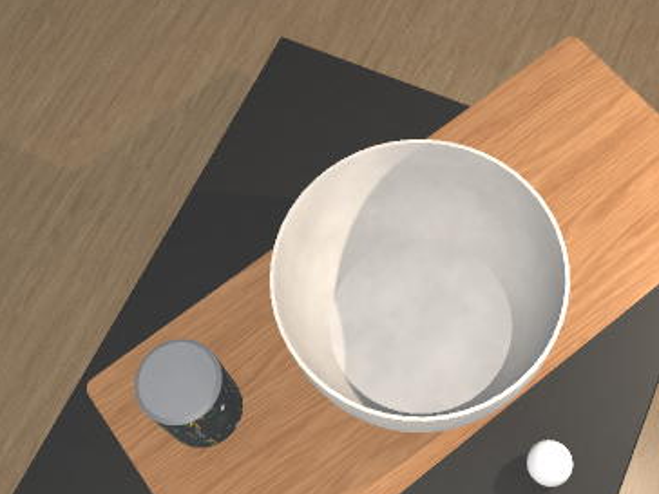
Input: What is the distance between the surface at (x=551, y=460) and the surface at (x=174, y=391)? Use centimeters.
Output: 33 cm
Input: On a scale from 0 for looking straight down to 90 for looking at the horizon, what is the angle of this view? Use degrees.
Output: 23 degrees
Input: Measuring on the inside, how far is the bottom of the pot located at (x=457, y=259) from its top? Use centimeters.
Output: 14 cm
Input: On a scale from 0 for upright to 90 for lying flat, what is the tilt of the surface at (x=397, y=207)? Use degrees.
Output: 20 degrees
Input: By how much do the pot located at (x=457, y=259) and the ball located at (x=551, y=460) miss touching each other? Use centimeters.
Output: 5 cm
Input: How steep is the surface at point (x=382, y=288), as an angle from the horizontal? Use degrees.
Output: 0 degrees
